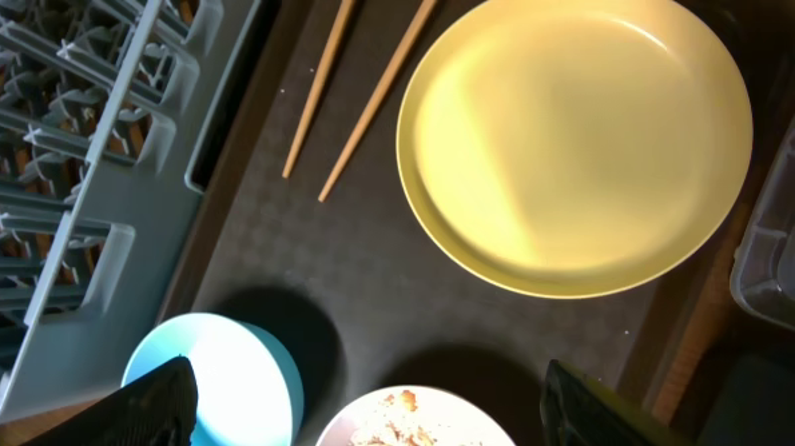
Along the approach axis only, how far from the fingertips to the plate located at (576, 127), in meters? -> 0.192
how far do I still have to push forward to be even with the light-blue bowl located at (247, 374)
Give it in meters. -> 0.157
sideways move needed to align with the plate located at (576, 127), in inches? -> 5.0 to the right
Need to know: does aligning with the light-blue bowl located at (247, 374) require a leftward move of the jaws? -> yes
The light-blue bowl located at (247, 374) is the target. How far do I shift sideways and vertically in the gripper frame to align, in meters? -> 0.080 to the left, 0.135 down
